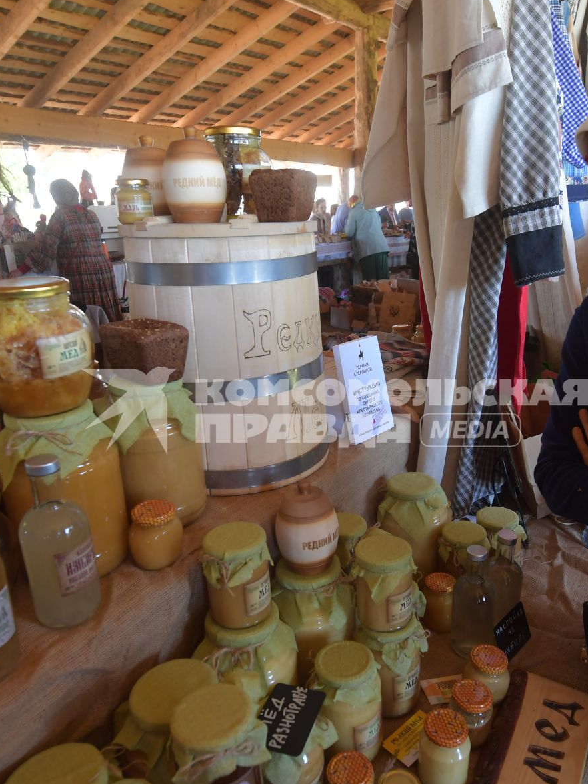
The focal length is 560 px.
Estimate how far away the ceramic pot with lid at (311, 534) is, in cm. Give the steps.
Opposite edges: (306, 481), (306, 575)
True size ~ 19.9 cm
Apparent size = 575 - 481 = 94 px
Depth = focal length * true size / apparent size = 560 * 19.9 / 94 = 118.6 cm
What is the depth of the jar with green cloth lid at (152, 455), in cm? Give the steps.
Opposite edges: (164, 366), (184, 524)
True size ~ 32.0 cm
Apparent size = sqrt((184 - 164)**2 + (524 - 366)**2) = 159 px
Depth = focal length * true size / apparent size = 560 * 32.0 / 159 = 112.7 cm
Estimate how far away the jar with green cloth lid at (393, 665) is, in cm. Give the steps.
Opposite edges: (415, 614), (385, 716)
True size ~ 22.9 cm
Apparent size = sqrt((415 - 385)**2 + (716 - 614)**2) = 106 px
Depth = focal length * true size / apparent size = 560 * 22.9 / 106 = 121.0 cm
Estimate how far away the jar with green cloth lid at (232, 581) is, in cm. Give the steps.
Opposite edges: (229, 522), (248, 627)
True size ~ 20.2 cm
Apparent size = sqrt((248 - 229)**2 + (627 - 522)**2) = 107 px
Depth = focal length * true size / apparent size = 560 * 20.2 / 107 = 105.7 cm
